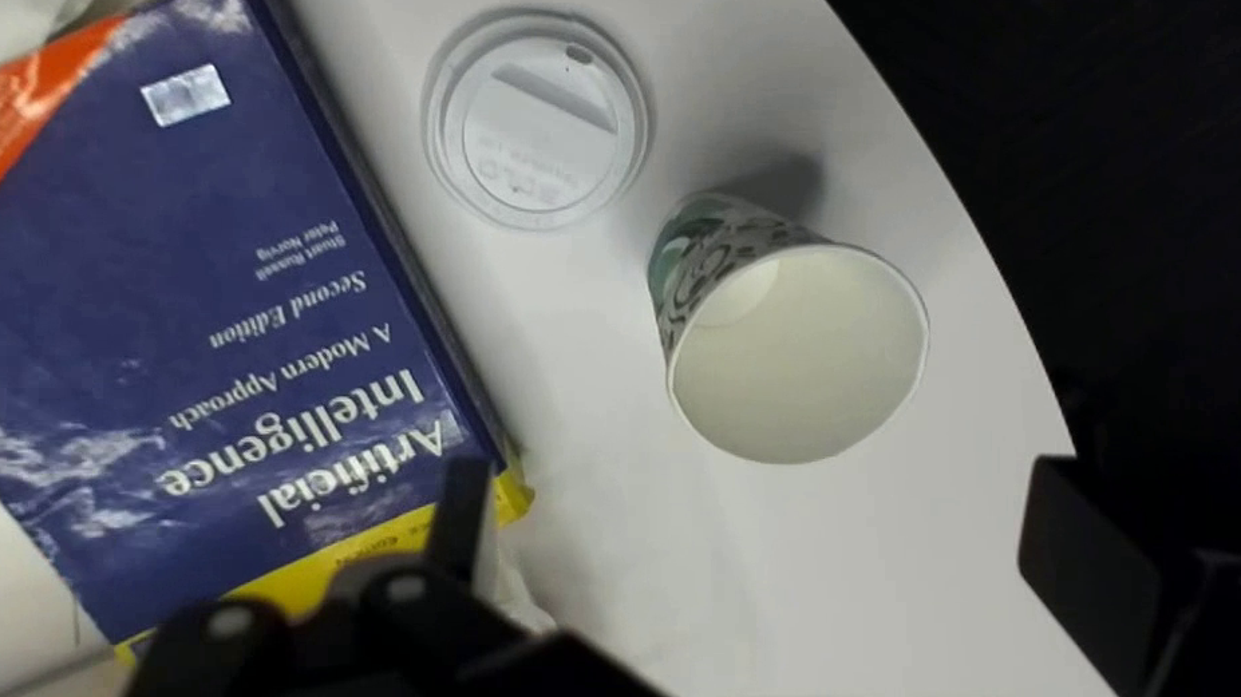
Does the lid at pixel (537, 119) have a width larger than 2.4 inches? yes
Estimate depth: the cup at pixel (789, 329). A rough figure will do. 14 inches
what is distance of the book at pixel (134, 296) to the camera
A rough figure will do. 14 inches
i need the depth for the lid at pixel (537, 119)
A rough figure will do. 14 inches
